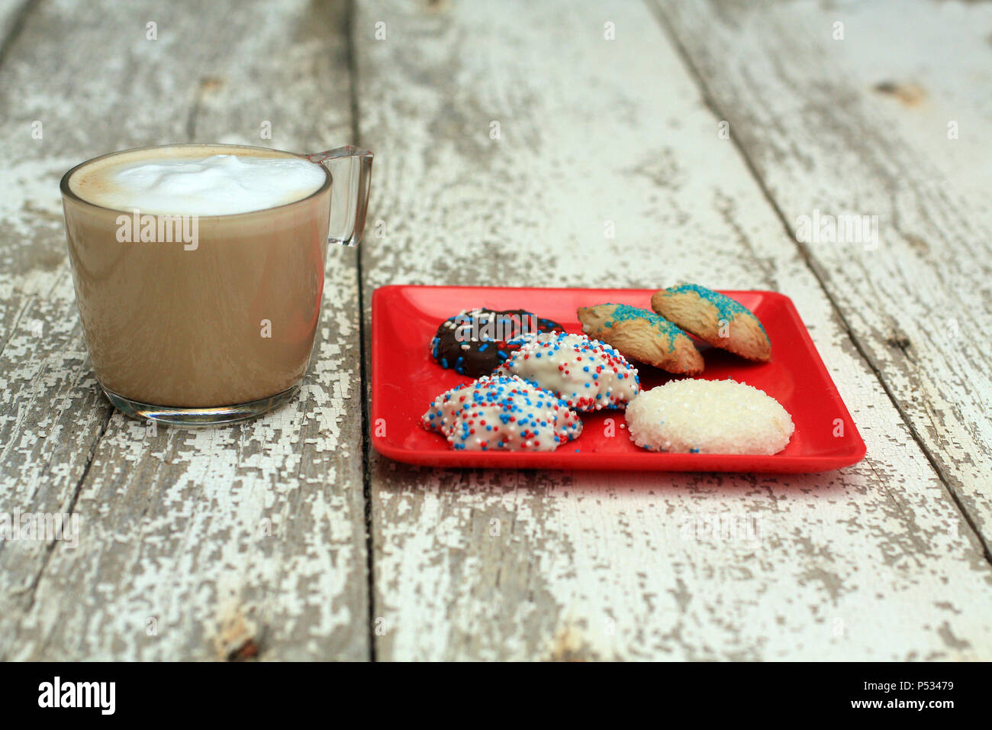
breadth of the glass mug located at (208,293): 91 millimetres.
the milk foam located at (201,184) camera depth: 443 millimetres.
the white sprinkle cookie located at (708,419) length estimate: 51 millimetres.
